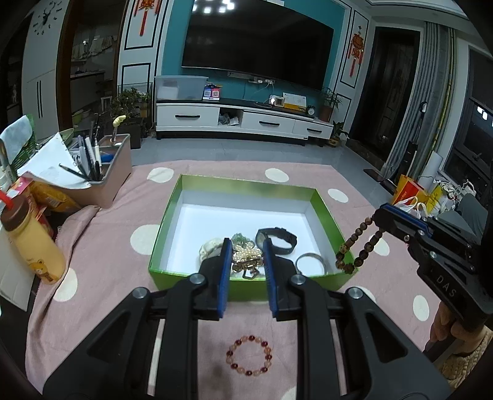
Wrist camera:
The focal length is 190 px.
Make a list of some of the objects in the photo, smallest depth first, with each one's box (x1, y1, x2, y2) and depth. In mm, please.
- beige storage bin: [58, 134, 132, 208]; 298 mm
- green box: [149, 174, 352, 301]; 381 mm
- clear plastic storage box: [155, 75, 208, 100]; 1422 mm
- white TV cabinet: [155, 99, 333, 140]; 1577 mm

